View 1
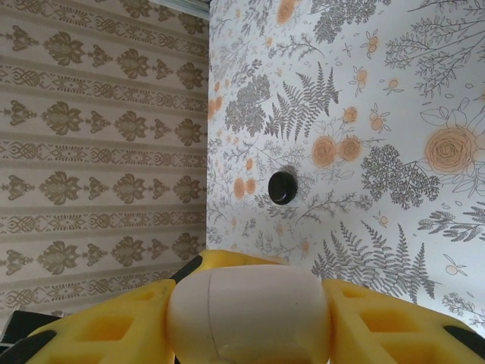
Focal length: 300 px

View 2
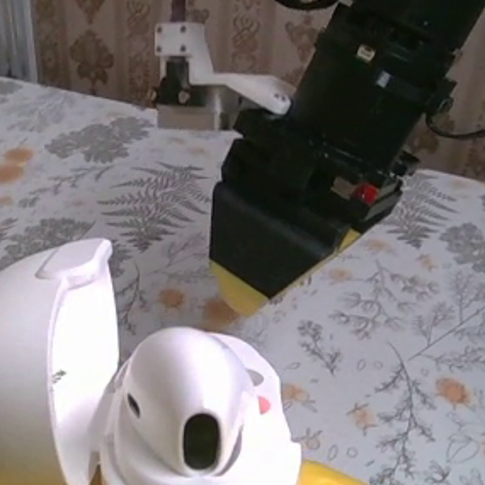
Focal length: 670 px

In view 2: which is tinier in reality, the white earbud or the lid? white earbud
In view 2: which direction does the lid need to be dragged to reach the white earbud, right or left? right
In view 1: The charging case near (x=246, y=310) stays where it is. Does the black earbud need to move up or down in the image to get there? down
